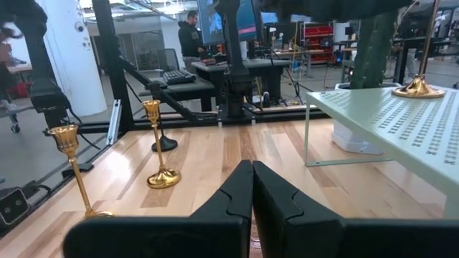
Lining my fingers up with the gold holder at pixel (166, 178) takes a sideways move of 134 mm left.
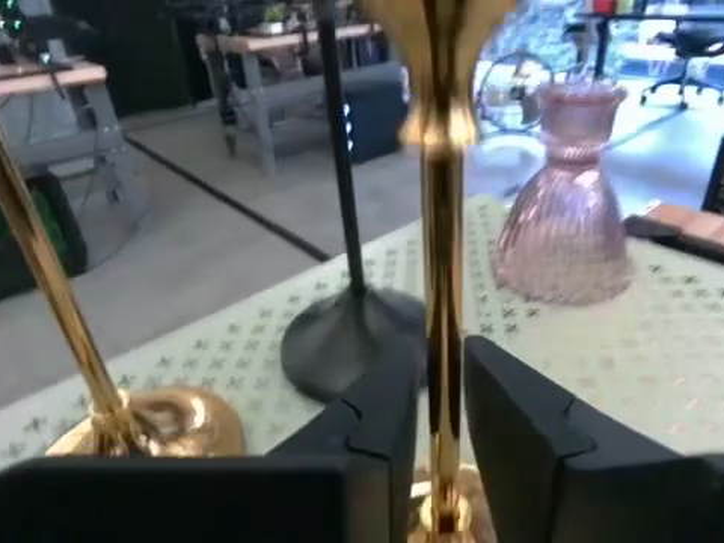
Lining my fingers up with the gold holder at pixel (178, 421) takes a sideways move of 85 mm left.
